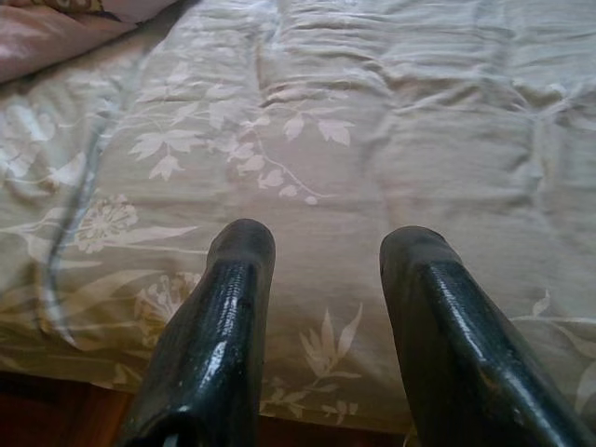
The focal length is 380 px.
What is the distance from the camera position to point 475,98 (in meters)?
0.397

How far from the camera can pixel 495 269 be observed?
0.300m

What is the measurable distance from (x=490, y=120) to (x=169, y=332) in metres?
0.403

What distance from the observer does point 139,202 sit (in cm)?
35.9

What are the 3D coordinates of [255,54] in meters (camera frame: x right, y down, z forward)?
(-0.051, -0.208, 0.464)

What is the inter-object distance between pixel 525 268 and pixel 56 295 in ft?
1.303

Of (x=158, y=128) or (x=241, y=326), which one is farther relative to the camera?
(x=158, y=128)

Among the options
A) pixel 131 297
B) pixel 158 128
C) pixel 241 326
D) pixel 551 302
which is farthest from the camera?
pixel 158 128

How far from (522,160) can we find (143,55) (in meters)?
0.451

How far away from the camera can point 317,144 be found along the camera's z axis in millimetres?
380

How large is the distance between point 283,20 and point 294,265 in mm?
355

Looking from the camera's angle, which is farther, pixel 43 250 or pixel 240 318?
pixel 43 250

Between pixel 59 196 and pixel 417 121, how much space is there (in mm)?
366

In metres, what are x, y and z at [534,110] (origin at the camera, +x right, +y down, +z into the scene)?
(0.243, -0.115, 0.381)

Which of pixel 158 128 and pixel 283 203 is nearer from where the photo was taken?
pixel 283 203

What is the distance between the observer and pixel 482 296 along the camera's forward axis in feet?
0.218

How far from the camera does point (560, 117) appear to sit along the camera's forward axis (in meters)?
0.372

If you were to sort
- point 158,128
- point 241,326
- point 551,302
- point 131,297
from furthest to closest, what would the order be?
1. point 158,128
2. point 131,297
3. point 551,302
4. point 241,326

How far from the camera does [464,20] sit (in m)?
0.470

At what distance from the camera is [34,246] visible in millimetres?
343

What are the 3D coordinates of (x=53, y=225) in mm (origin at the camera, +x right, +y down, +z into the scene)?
(-228, 3, 352)

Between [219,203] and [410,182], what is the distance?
0.179 meters

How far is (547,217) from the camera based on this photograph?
0.319 m
